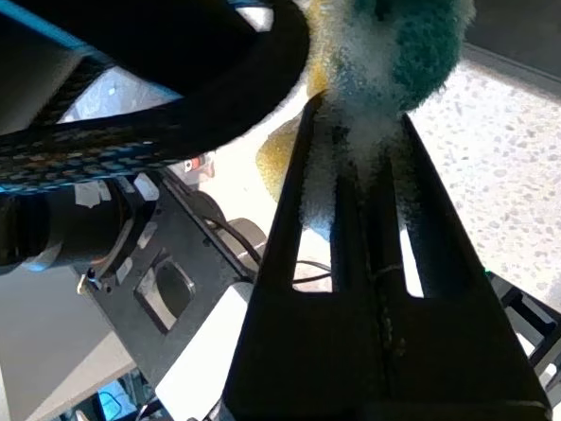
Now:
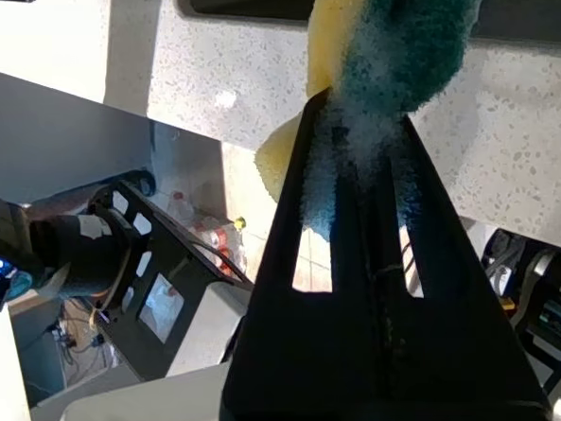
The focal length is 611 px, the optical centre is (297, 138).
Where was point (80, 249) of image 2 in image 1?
[75, 219]
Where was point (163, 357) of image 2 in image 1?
[166, 346]
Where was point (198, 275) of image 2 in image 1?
[216, 267]
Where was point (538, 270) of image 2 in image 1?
hidden
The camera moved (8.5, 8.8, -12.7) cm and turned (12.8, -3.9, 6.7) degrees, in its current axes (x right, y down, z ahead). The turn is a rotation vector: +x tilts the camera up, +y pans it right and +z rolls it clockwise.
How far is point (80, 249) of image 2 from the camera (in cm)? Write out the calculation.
Same point in image 1: (75, 219)
Lens distortion: small
Without the rotation = (75, 219) rotated by (-12.8, 3.9, -6.7) degrees = (129, 386)
Shift in y = 386 - 249 = 137 px
Pixels from centre = 386 - 138 = 248 px
Depth = (focal length * move down - pixels from centre * move ahead) / shift = (611 * 8.8 - 248 * (-12.7)) / 137 = (5376.8 - (-3149.6)) / 137 = 8526.4 / 137 = 62.2 cm
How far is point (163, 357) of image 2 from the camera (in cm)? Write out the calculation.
Same point in image 1: (166, 346)
Lens distortion: small
Without the rotation = (166, 346) rotated by (-12.8, 3.9, -6.7) degrees = (233, 524)
Shift in y = 524 - 357 = 167 px
Pixels from centre = 524 - 138 = 386 px
Depth = (focal length * move down - pixels from centre * move ahead) / shift = (611 * 8.8 - 386 * (-12.7)) / 167 = (5376.8 - (-4902.2)) / 167 = 10279 / 167 = 61.6 cm
